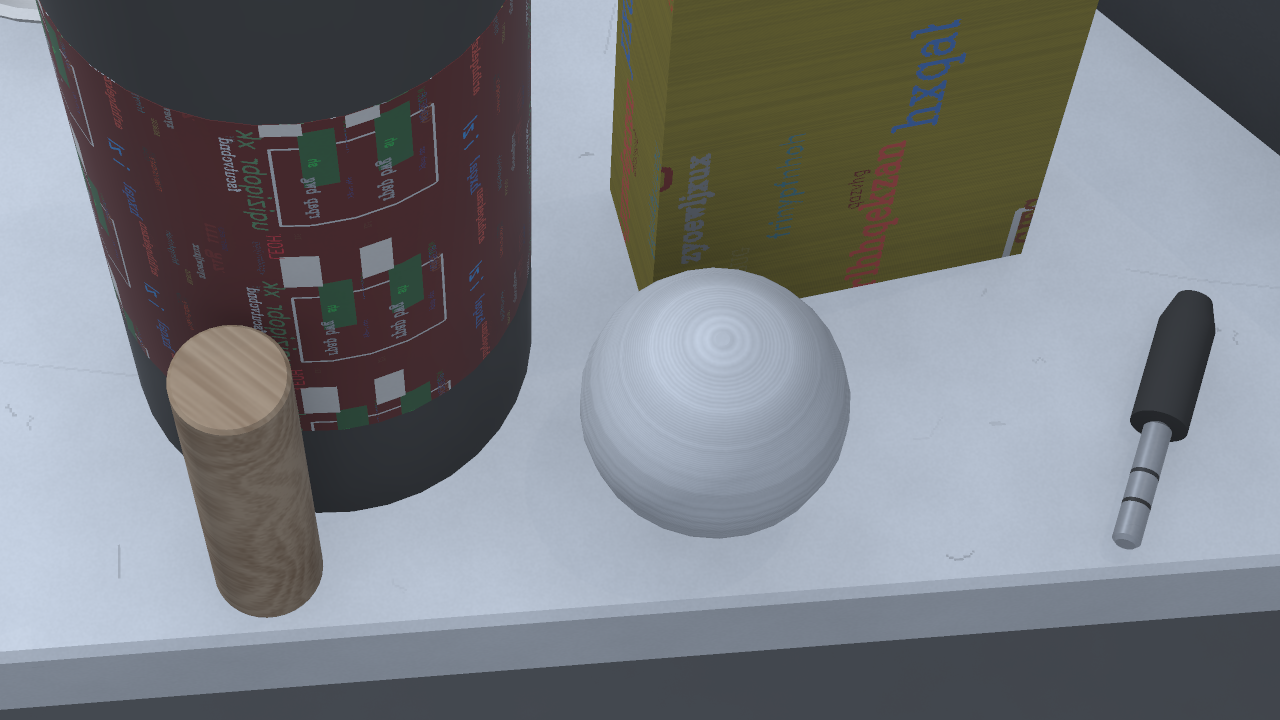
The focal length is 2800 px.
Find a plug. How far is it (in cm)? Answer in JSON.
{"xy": [1165, 403], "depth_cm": 60.9}
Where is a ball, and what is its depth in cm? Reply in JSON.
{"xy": [715, 403], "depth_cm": 56.0}
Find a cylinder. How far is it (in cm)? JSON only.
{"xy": [247, 468], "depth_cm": 52.8}
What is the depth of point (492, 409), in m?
0.603
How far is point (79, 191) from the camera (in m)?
0.640
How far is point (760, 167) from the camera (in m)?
0.577
